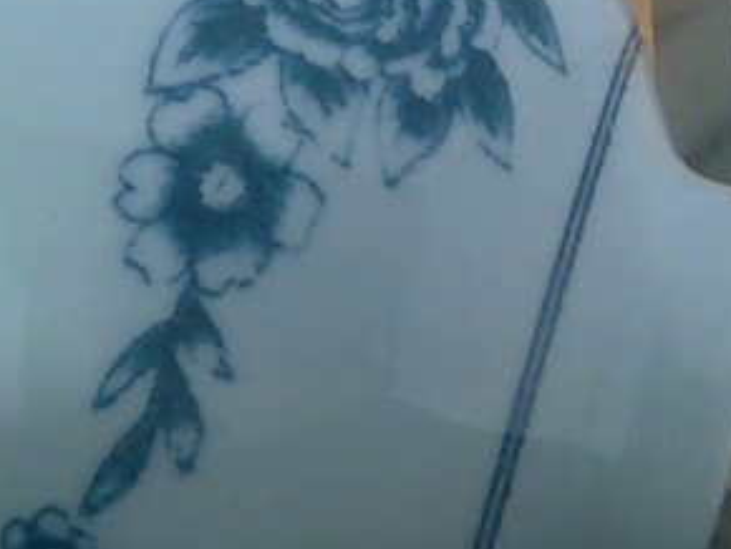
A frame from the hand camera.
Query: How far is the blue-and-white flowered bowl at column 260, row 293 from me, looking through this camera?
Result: About 6.4 cm
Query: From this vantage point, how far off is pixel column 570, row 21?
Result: About 7.8 cm
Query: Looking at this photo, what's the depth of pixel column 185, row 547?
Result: About 6.5 cm
